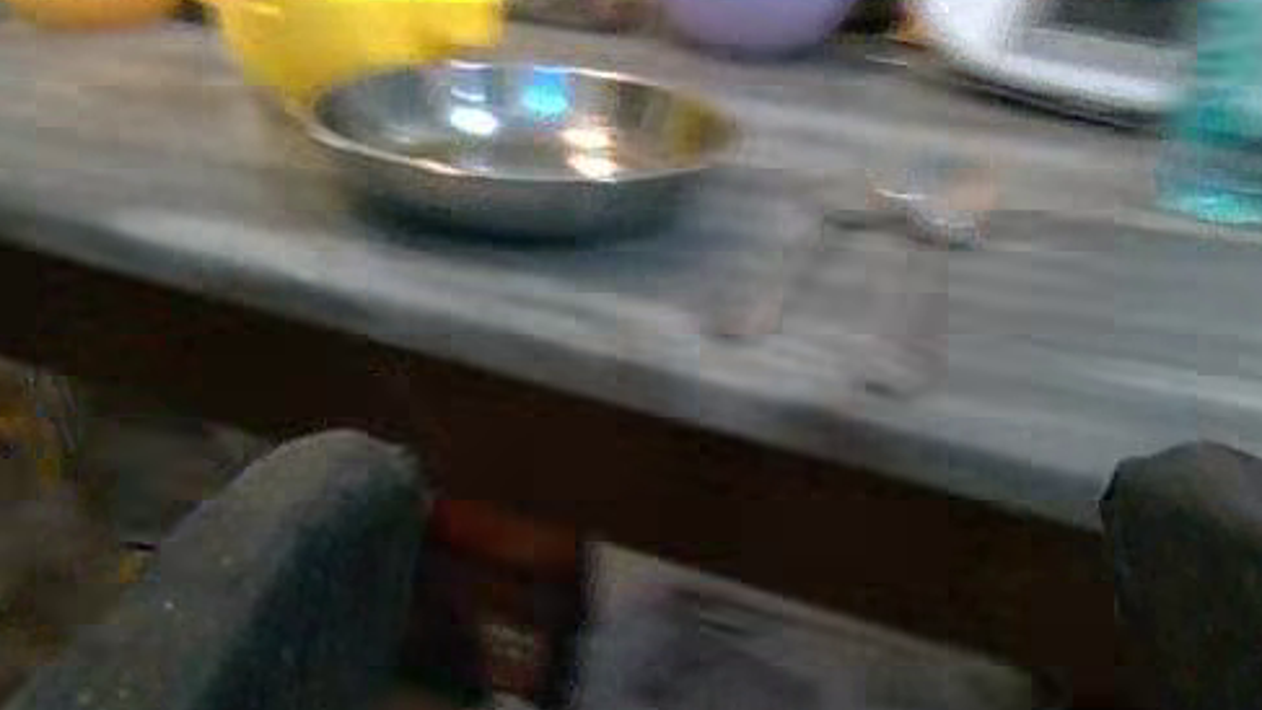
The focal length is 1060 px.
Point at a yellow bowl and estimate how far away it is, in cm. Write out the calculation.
Pixel: (304, 24)
Endpoints: (218, 25), (495, 39)
Apparent span = √((495 − 218)² + (39 − 25)²) = 277 px
Real span ≈ 11.7 cm
Depth = focal length × real span / apparent span = 1060 × 11.7 / 277 = 44.8 cm
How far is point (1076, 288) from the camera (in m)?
0.364
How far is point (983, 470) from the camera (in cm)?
27.1
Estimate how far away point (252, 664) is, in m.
0.064
